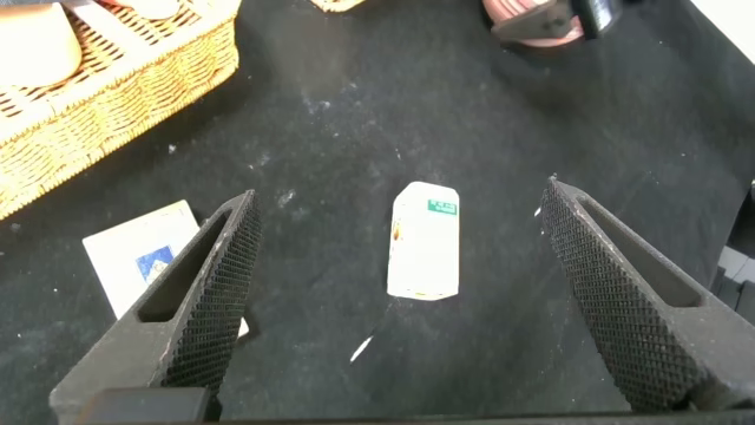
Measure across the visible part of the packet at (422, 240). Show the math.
True span: about 5.1 cm
Edge pixels: (390, 239), (459, 243)
Span in the image = sqrt((459 - 390)^2 + (243 - 239)^2) = 69 px
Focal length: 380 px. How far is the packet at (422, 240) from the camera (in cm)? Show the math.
Distance = focal length * true span / span in the image = 380 * 5.1 / 69 = 28.1 cm
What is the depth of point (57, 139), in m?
0.221
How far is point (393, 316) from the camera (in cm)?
28.5
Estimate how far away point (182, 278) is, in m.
0.085
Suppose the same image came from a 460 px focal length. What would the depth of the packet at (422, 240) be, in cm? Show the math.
Distance = focal length * true span / span in the image = 460 * 5.1 / 69 = 34.0 cm
